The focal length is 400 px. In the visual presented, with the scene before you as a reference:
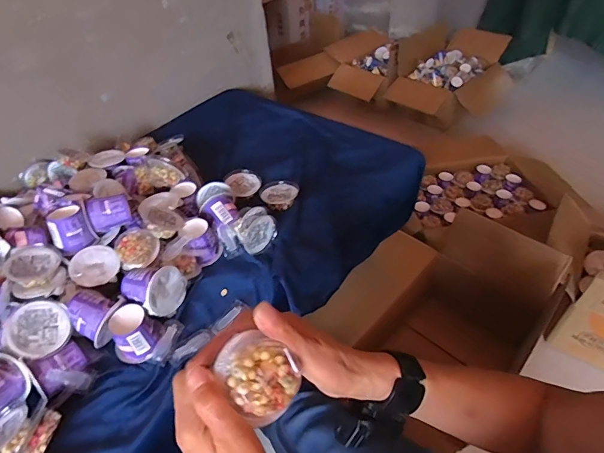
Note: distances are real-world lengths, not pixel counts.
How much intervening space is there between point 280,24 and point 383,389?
7.360ft

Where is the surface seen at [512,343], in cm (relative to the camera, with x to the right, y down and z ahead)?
(52.3, 29.0, 98.4)

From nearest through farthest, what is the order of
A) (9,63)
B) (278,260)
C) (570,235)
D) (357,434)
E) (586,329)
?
(357,434) → (278,260) → (9,63) → (586,329) → (570,235)

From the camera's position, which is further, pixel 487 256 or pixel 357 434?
pixel 487 256

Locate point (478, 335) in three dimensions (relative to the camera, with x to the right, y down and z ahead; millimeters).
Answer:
(456, 283, 1021)

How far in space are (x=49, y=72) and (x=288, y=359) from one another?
0.813 m

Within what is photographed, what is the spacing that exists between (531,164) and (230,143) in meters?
0.976

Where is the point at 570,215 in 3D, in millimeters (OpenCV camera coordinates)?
(709, -29, 1044)

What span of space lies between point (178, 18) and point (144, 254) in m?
0.632

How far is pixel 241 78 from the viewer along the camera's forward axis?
1.166 m

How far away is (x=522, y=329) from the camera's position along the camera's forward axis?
0.962 m

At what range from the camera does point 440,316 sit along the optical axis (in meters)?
1.052

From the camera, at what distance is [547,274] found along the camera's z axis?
0.889 meters

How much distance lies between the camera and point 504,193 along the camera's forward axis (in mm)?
1219

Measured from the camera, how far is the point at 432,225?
1149mm

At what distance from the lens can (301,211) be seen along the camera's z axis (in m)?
0.724

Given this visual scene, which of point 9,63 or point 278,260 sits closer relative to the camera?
point 278,260

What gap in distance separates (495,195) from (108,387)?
1.152 m

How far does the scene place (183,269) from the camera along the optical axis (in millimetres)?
613

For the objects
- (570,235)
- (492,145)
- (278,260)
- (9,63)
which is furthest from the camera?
(492,145)

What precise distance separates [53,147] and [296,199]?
53.5 centimetres

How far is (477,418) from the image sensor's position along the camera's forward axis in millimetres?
385

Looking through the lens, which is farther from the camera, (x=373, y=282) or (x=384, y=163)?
(x=373, y=282)
